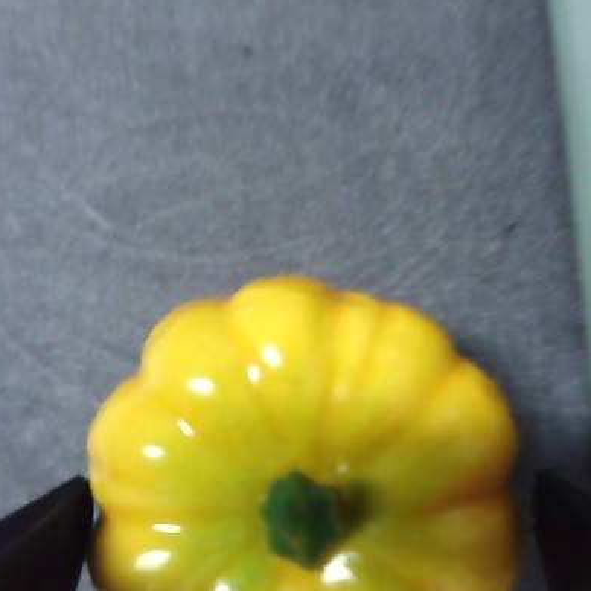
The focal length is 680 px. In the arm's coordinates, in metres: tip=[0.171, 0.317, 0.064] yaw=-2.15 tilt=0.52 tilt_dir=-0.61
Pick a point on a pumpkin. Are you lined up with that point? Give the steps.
Pumpkin: pixel (305, 495)
Spot straight below the gripper: (319, 497)
Offset right in the image ~ -0.004 m
Offset up in the image ~ 0.004 m
Image right, in the arm's axes = (cos(yaw), sin(yaw)) = (cos(-2.15), sin(-2.15)) = (-0.547, -0.837)
Image up, in the arm's axes = (-sin(yaw), cos(yaw)) = (0.837, -0.547)
Move = offset right * image right + offset up * image up = -0.004 * (-0.547, -0.837) + 0.004 * (0.837, -0.547) = (0.006, 0.001) m
Goal = tip + move = (0.171, 0.317) + (0.006, 0.001) = (0.177, 0.318) m
Length of the move = sqrt(0.006**2 + 0.001**2) = 0.006 m
Lined up (within 0.02 m)? 0.006 < 0.02, so yes
